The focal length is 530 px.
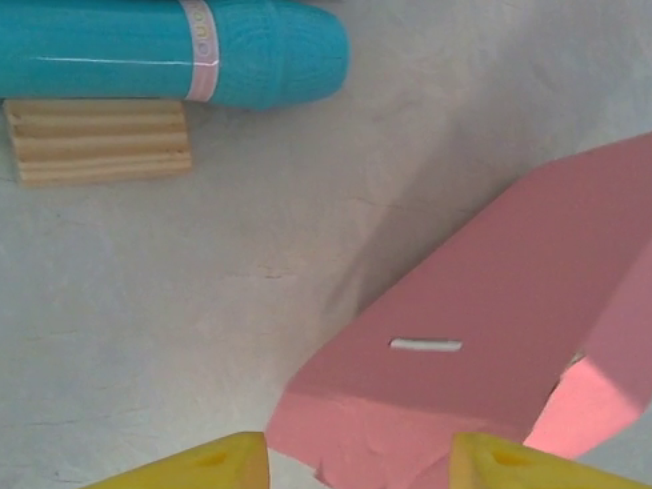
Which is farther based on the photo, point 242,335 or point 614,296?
point 242,335

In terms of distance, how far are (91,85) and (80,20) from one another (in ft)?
0.067

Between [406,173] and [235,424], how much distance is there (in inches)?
6.43

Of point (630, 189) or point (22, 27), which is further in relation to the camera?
point (630, 189)

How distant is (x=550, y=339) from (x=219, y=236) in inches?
5.71

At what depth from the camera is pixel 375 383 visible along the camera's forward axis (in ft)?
0.599

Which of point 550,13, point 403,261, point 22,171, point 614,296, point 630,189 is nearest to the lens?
point 614,296

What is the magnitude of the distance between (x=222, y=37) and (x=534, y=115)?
26.1 centimetres

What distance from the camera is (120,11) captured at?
0.179 metres

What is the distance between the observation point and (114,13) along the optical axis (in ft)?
0.583

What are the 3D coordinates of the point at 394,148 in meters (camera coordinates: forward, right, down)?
(0.296, 0.039, -0.054)

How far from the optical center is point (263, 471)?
0.293ft

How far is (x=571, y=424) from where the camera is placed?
147 mm

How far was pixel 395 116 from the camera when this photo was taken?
29.6cm

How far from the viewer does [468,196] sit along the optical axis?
33.3cm

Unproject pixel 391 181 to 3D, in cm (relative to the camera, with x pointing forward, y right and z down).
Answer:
(29.5, 3.7, -3.5)

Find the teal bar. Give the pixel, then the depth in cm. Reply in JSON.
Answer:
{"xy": [68, 40], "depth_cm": 17.1}

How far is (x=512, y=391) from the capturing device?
0.143m
